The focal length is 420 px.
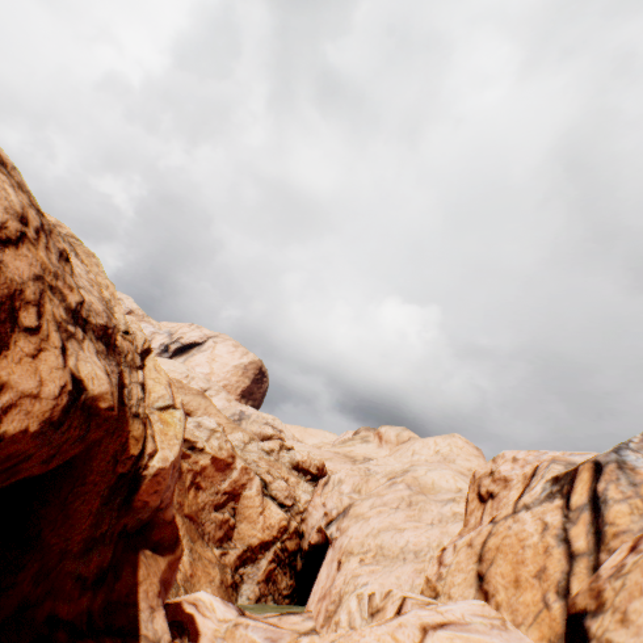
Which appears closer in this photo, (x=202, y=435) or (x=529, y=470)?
(x=529, y=470)

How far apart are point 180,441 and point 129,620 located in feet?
16.0

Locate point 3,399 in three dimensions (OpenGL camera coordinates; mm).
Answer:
(-4035, -995, -5844)

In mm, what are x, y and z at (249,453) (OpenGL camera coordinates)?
(-5381, -10345, -34015)

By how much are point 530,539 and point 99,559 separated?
1316 centimetres

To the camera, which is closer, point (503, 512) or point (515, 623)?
point (515, 623)

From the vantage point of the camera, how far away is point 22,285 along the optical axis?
22.9ft

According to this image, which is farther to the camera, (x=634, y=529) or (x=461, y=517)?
(x=461, y=517)

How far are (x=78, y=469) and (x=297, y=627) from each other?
1518cm

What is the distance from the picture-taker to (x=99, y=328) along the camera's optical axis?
9892 mm

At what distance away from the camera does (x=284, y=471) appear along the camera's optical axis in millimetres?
34187

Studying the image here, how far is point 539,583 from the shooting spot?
41.7ft

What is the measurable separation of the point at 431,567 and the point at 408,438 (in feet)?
108

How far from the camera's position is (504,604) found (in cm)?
1368

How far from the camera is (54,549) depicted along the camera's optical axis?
9.07 meters

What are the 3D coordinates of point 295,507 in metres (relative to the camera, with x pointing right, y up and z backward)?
(-1.71, -13.96, -32.38)

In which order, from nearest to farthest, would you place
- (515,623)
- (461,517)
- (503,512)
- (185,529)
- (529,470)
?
(515,623)
(503,512)
(529,470)
(461,517)
(185,529)

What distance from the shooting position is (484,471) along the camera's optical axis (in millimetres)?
22395

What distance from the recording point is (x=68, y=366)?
24.9 ft

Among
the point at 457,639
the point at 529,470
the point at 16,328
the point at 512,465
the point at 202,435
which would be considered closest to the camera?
the point at 16,328

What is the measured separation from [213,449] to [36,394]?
2343 centimetres

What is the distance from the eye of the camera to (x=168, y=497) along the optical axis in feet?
44.9

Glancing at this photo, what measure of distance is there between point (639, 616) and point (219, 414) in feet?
127
